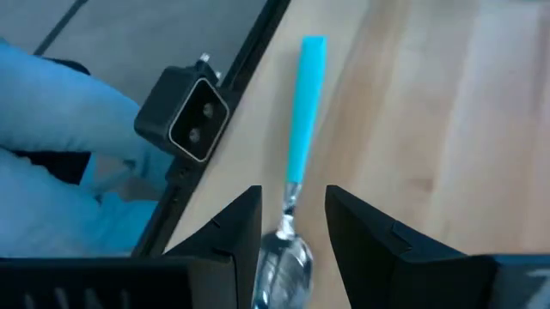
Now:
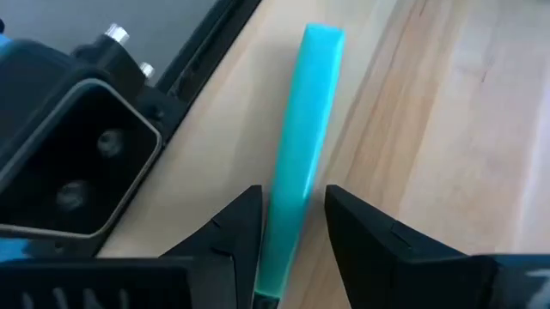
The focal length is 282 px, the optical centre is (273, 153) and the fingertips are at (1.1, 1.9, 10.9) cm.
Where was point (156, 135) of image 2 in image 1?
[226, 109]
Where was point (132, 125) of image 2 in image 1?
[216, 102]
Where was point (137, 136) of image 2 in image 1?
[218, 107]
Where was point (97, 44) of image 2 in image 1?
[195, 64]
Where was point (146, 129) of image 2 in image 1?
[222, 105]
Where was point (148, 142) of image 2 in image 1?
[222, 112]
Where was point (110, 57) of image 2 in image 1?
[203, 68]
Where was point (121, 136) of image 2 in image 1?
[212, 107]
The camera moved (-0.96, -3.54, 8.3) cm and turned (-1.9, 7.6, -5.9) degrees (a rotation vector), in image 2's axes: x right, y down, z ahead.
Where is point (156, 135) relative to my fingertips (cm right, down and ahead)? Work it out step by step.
In image 1: (226, 109)
Lens distortion: small
Corrected for the turn = (226, 109) rotated by (1.9, -7.6, 5.9) degrees = (192, 91)
Disparity in y = 91 − 135 = -44 px
Pixels from centre = 91 − 153 = -62 px
Depth = (focal length × move down − pixels from centre × move ahead) / disparity = (282 × (-3.54) − (-62) × 8.3) / (-44) = (-998.28 − (-514.6)) / (-44) = -483.68 / (-44) = 11.0 cm
Right of the camera = (x − centre x) × depth / focal length = (156 − 273) × 11.0 / 282 = -4.6 cm
Down from the camera = (y − centre y) × depth / focal length = (135 − 153) × 11.0 / 282 = -0.7 cm
Offset = (right, down, depth) − fingertips = (-4.6, -0.7, 11.0) − (1.1, 1.9, 10.9) = (-5.7, -2.6, 0.1) cm
If I closed now, would that point be between the fingertips? no
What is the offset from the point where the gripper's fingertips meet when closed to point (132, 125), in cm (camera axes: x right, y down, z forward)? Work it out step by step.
In image 1: (216, 102)
Lens distortion: small
Corrected for the turn = (216, 102) rotated by (1.9, -7.6, 5.9) degrees = (182, 82)
Disparity in x = 182 − 132 = 50 px
Pixels from centre = 182 − 273 = -91 px
Depth = (focal length × move right − pixels from centre × move ahead) / disparity = (282 × (-0.96) − (-91) × 8.3) / 50 = (-270.72 − (-755.3)) / 50 = 484.58 / 50 = 9.7 cm
Right of the camera = (x − centre x) × depth / focal length = (132 − 273) × 9.7 / 282 = -4.8 cm
Down from the camera = (y − centre y) × depth / focal length = (125 − 153) × 9.7 / 282 = -1.0 cm
Offset = (right, down, depth) − fingertips = (-4.8, -1.0, 9.7) − (1.1, 1.9, 10.9) = (-5.9, -2.9, -1.2) cm
If I closed now, would that point be between the fingertips? no
